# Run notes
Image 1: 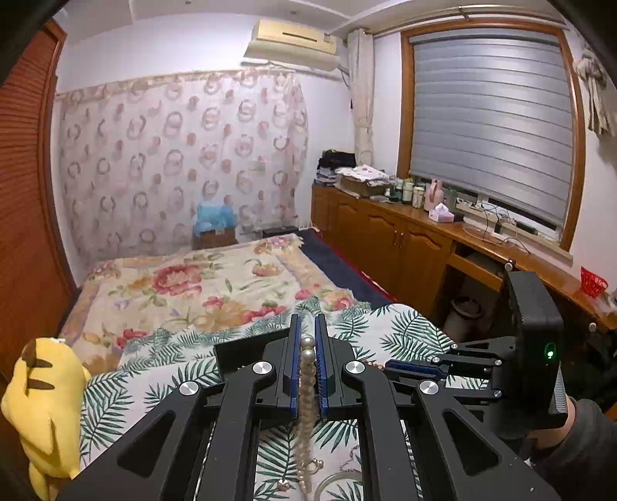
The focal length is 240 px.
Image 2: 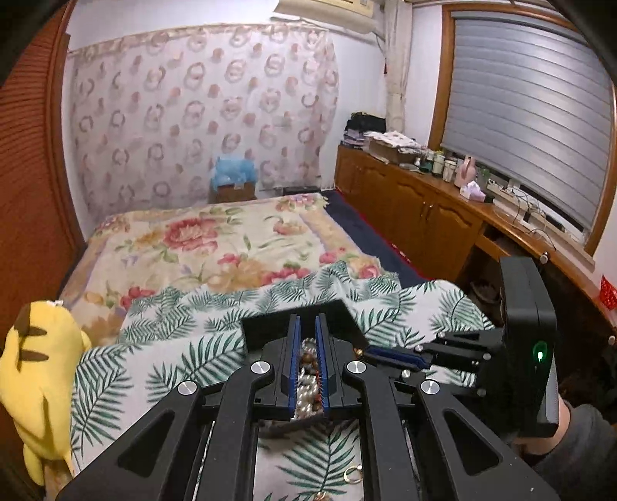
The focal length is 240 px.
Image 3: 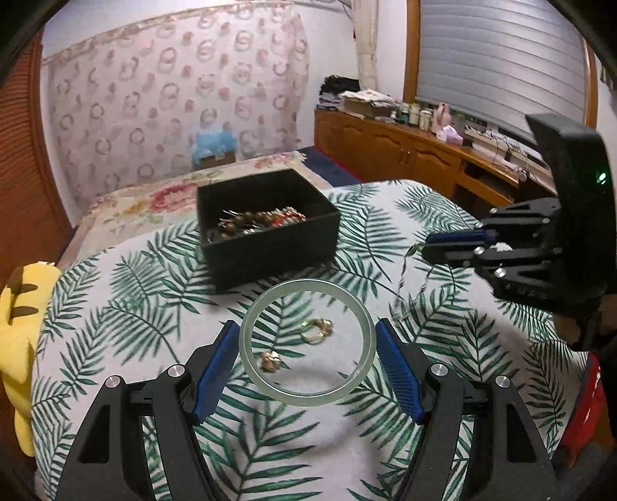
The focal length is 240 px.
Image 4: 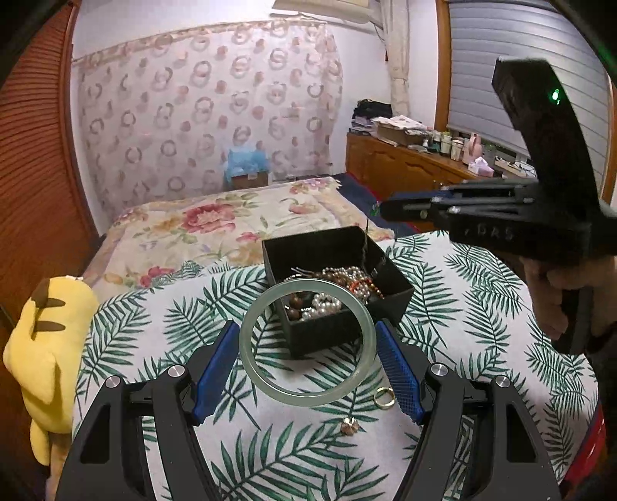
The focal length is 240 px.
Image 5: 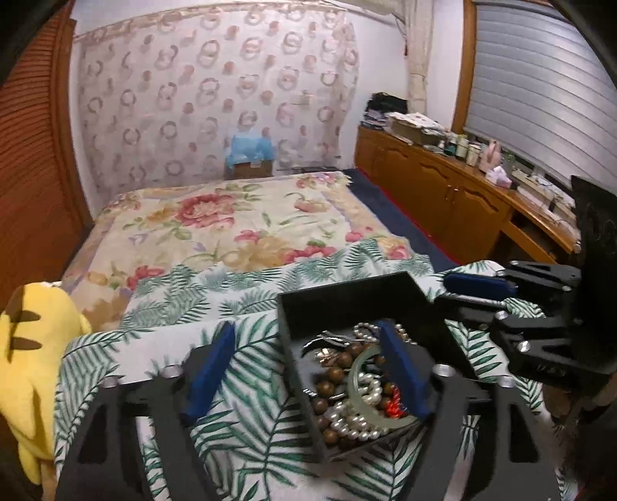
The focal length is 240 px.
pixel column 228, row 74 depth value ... 4.2 feet.
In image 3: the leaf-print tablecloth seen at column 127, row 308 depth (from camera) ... 0.6 feet.
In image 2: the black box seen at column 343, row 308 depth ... 0.9 feet.
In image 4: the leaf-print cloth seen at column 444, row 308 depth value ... 0.9 feet.
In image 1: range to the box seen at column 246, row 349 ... 1.1 feet.
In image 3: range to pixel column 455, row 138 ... 3.5 feet.
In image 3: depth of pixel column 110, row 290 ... 0.7 feet.
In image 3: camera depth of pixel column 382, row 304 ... 0.7 feet.
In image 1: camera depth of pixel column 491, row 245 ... 3.4 feet.
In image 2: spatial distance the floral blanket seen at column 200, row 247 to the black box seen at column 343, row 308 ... 2.7 feet.
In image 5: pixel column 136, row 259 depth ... 2.1 feet.
